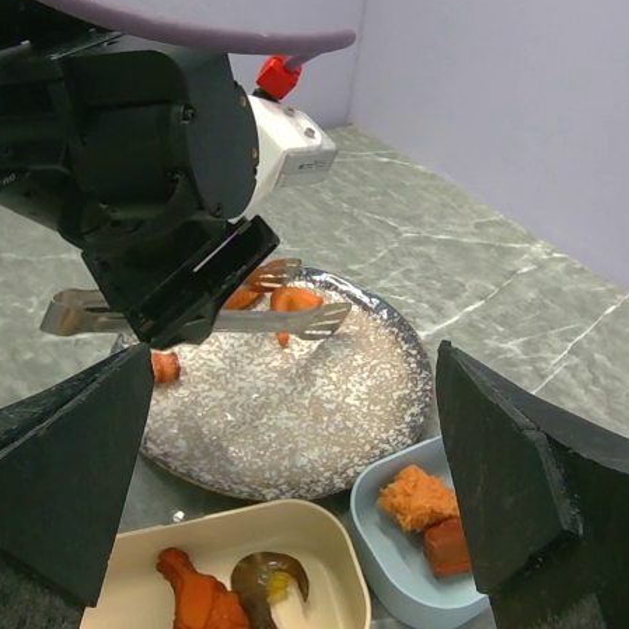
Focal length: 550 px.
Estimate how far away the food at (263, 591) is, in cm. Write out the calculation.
Physical span ~ 4.2 cm
Edges: (240, 602), (304, 572)
Span in the image = sqrt((304 - 240)**2 + (602 - 572)**2) = 71 px
Distance = focal length * physical span / span in the image = 550 * 4.2 / 71 = 32.5 cm
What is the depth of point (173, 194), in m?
0.20
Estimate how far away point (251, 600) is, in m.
0.32
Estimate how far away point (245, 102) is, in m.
0.22
